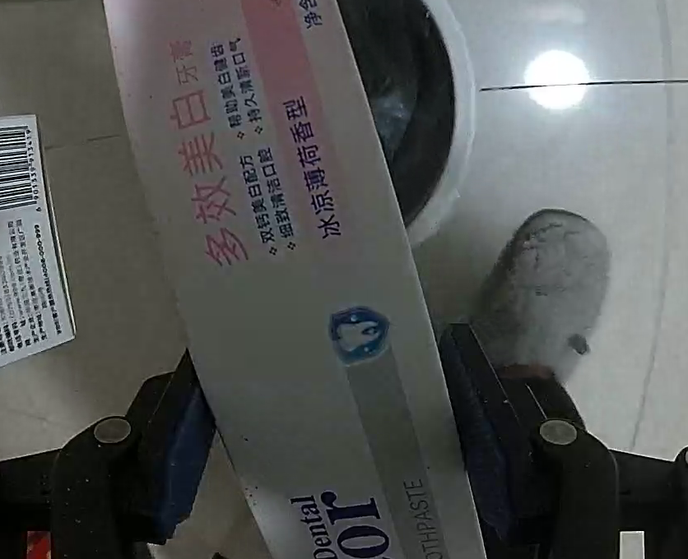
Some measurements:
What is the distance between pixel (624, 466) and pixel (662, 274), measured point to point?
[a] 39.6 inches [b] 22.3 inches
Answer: b
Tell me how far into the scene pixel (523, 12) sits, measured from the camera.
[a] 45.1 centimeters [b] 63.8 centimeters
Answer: a
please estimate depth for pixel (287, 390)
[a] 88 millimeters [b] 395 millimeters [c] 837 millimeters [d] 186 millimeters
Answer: a
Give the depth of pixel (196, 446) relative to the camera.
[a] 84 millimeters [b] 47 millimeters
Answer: a
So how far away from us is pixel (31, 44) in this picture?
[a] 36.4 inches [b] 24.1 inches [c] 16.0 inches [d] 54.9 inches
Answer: b
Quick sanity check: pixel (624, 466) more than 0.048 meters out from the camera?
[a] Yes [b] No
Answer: a
